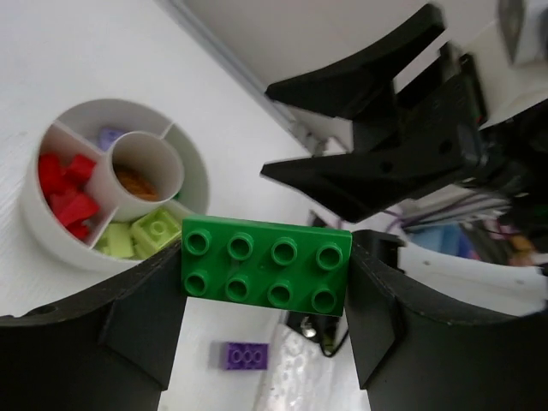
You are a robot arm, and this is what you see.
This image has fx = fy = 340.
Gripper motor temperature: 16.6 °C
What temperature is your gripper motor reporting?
My gripper motor is reporting 16.6 °C.

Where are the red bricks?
In the round white divided container

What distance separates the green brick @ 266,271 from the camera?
0.125 metres

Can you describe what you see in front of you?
My gripper's dark fingers are holding a studded toy brick above a white surface. A round white container with divided sections holds coloured bricks sorted into separate compartments, and another brick lies loose on the surface. A second dark gripper reaches in from the right, with blurry clutter behind it.

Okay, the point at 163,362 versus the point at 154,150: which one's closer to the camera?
the point at 163,362

